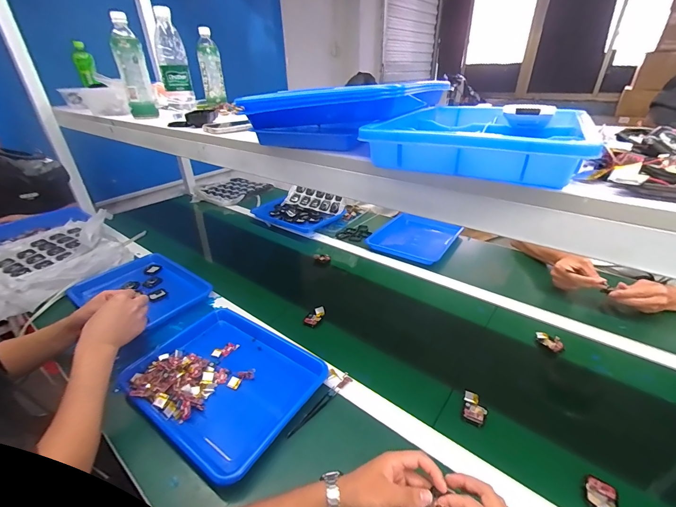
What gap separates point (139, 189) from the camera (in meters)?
1.890

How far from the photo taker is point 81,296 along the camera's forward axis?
83.7 centimetres

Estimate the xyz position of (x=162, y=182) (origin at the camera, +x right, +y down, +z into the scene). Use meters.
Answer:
(-1.072, -0.435, 1.957)

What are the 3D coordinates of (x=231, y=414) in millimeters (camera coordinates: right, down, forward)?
(-182, 273, 545)

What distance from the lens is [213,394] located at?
0.574 meters

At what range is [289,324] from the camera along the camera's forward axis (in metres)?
0.753

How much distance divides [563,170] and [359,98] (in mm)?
220

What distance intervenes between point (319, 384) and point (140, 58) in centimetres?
82.0

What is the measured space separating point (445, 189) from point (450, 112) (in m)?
0.241

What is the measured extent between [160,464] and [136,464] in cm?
3.6

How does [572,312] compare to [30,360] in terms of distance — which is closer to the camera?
[30,360]

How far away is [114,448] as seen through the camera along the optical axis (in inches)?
20.24

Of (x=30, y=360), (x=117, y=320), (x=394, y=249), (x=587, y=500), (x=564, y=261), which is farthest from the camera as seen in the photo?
(x=394, y=249)

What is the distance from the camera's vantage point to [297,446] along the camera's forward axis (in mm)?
514

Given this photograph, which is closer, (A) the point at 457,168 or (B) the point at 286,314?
(A) the point at 457,168

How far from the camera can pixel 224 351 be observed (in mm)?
655

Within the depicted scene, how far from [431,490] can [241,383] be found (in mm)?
356

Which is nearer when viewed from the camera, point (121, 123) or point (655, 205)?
point (655, 205)

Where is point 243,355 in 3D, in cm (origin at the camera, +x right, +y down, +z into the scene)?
(-19.2, 20.8, 65.0)

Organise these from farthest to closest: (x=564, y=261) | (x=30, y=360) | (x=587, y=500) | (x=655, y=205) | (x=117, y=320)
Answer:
(x=564, y=261) > (x=30, y=360) > (x=117, y=320) > (x=587, y=500) > (x=655, y=205)

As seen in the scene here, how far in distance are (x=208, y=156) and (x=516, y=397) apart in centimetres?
81.0

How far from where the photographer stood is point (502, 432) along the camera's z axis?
0.508 meters

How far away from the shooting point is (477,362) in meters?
0.721
